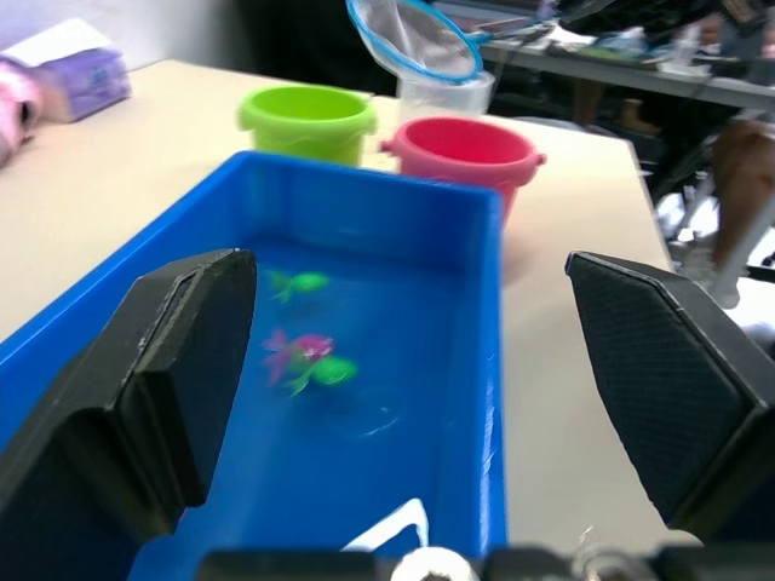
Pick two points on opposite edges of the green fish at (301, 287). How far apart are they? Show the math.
Physical size ≈ 3.1 cm
Endpoints: (272, 287), (319, 288)
Size in the image = sqrt((319 - 272)^2 + (288 - 287)^2) = 47 px
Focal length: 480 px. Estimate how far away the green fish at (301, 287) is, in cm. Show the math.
Depth = focal length * physical size / size in the image = 480 * 3.1 / 47 = 31.7 cm
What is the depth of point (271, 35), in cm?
93.3
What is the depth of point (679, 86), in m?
0.980
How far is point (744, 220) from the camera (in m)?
1.135
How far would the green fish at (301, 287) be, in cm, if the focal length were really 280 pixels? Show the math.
Depth = focal length * physical size / size in the image = 280 * 3.1 / 47 = 18.5 cm
